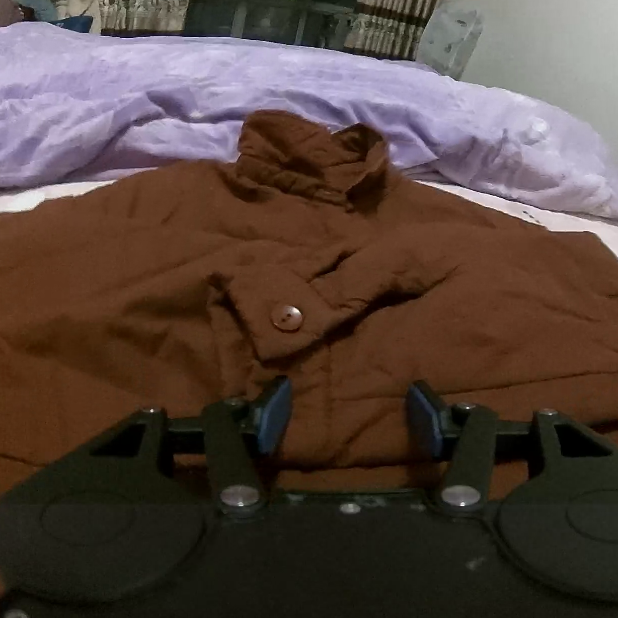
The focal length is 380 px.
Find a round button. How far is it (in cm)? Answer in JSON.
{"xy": [286, 317], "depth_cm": 16.0}
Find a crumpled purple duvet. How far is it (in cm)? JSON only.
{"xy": [92, 110], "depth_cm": 28.0}
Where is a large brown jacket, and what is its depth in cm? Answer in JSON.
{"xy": [142, 281], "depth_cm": 17.6}
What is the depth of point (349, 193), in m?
0.280
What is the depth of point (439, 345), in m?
0.179
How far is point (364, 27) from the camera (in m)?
1.910
